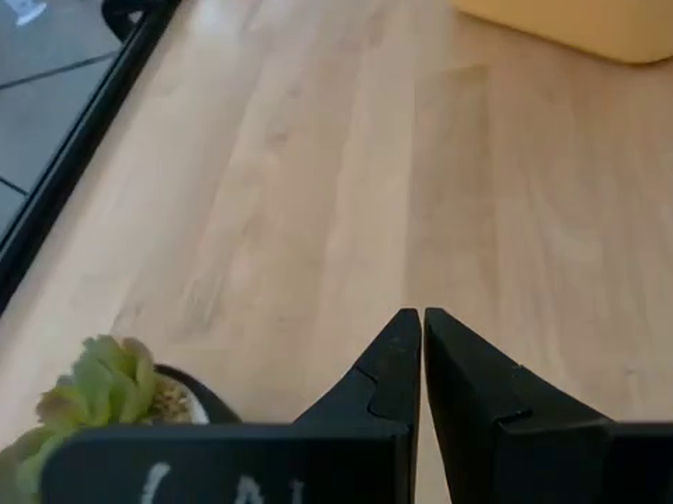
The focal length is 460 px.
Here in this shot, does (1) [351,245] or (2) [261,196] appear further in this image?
(2) [261,196]

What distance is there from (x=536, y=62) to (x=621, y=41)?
5.4cm

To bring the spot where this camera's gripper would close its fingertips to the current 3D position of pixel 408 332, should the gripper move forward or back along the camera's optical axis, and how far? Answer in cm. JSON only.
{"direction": "back", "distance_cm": 1.9}

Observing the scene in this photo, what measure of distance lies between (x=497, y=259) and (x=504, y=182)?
1.91 inches

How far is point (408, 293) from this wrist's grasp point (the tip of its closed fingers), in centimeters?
11.8

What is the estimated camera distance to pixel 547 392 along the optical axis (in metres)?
0.063

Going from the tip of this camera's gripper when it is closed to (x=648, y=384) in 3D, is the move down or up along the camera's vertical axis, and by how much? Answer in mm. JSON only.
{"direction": "down", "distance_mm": 30}

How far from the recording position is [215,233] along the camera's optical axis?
308 millimetres

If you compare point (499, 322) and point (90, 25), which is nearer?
point (499, 322)

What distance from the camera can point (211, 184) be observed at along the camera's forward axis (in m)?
0.339

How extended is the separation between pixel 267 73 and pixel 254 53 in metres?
0.043

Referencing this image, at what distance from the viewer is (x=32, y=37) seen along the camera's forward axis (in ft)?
12.229

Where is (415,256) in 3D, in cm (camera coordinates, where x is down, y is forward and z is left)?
(0.3, 23.5, -4.2)

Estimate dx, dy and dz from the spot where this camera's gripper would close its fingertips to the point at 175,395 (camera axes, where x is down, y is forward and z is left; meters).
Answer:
(0.032, 0.063, 0.079)

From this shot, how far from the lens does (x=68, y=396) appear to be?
164mm

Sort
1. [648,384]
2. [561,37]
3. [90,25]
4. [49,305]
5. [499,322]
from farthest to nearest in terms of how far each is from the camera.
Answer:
1. [90,25]
2. [49,305]
3. [561,37]
4. [499,322]
5. [648,384]

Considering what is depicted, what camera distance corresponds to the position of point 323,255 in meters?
0.261

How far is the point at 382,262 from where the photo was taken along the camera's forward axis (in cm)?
24.2

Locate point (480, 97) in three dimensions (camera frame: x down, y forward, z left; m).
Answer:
(-0.098, 0.280, -0.091)

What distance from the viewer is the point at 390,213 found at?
10.16 inches

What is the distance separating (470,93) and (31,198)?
0.358m

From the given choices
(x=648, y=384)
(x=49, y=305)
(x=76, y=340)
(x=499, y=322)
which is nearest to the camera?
(x=648, y=384)

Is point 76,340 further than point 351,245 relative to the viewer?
Yes

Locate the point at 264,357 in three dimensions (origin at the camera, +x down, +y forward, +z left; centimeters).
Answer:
(5.5, 24.0, 3.7)

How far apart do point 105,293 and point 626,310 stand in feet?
1.011

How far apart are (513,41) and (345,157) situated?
0.454 feet

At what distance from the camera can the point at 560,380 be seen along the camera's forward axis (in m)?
0.175
